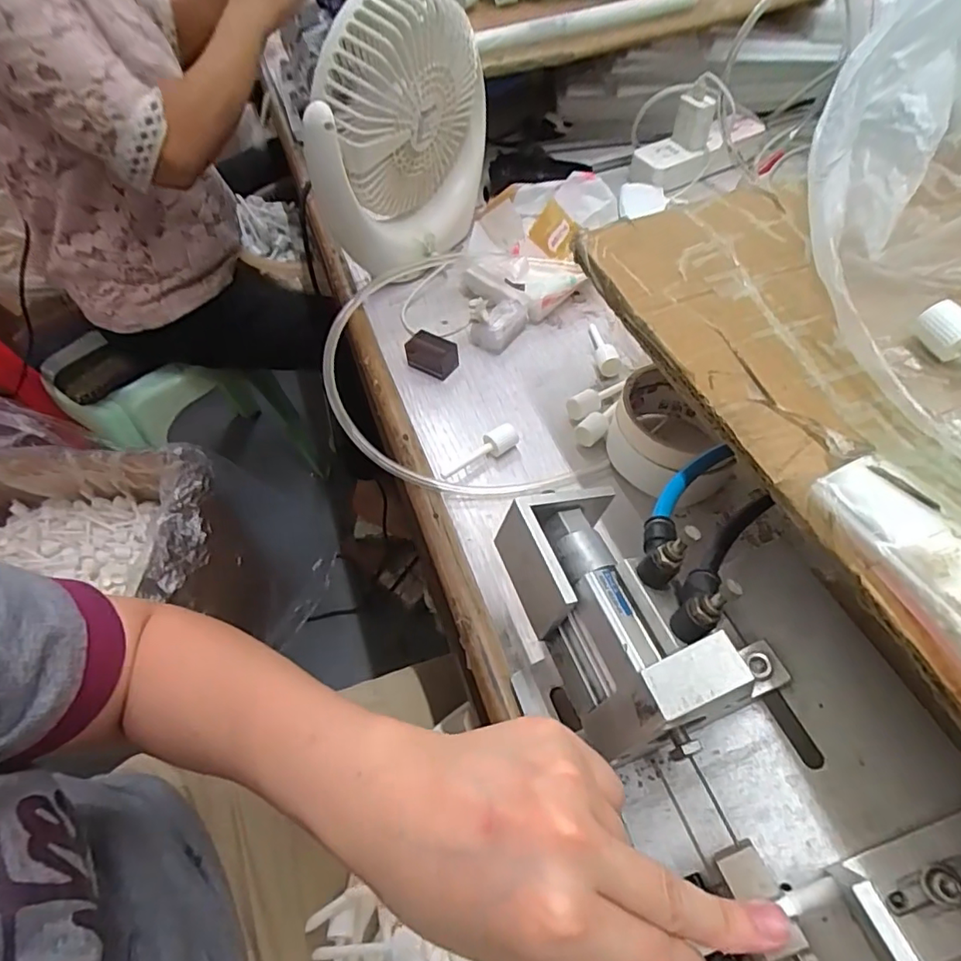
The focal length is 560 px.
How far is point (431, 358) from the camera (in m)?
0.459
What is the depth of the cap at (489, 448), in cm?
40.3
